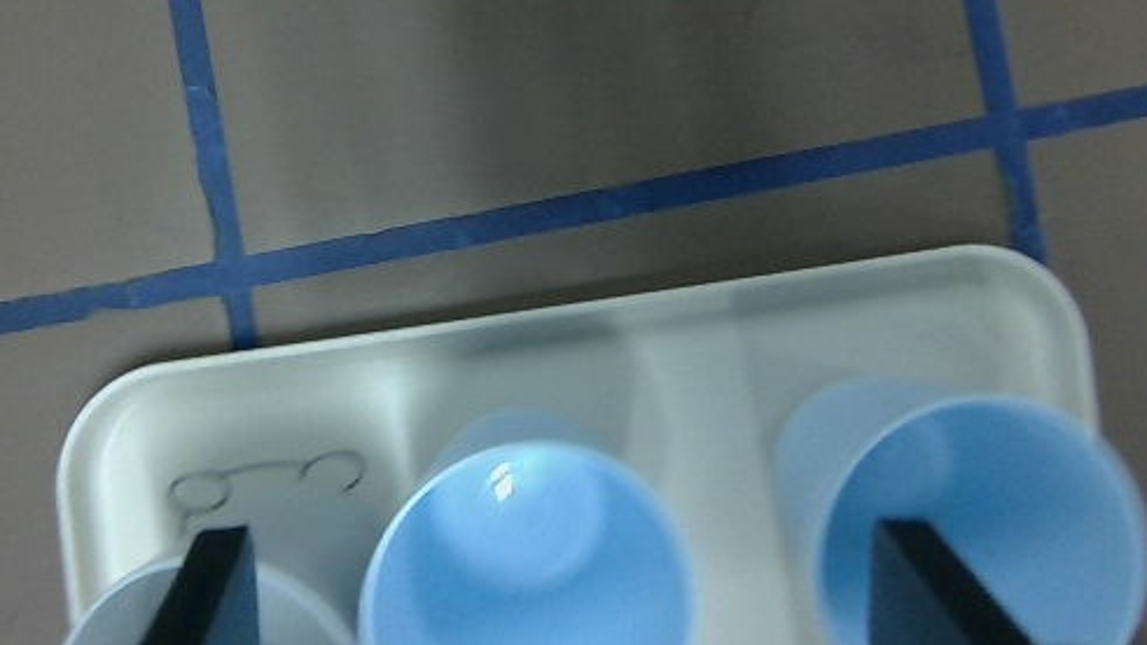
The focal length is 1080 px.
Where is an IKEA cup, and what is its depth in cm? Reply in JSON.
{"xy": [526, 583], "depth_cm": 30.3}
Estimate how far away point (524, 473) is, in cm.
31.0
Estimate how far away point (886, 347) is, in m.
0.320
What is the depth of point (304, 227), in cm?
32.3
